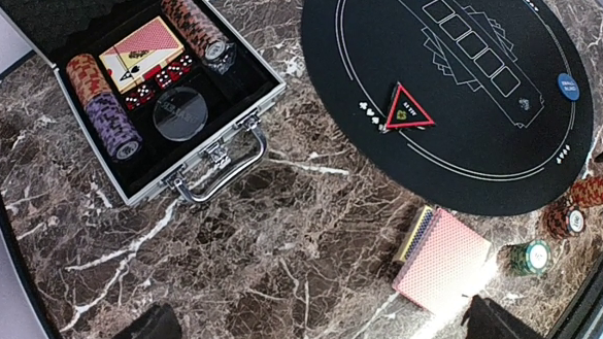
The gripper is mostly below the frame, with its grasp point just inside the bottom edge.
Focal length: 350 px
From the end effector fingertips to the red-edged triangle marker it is 33 cm.
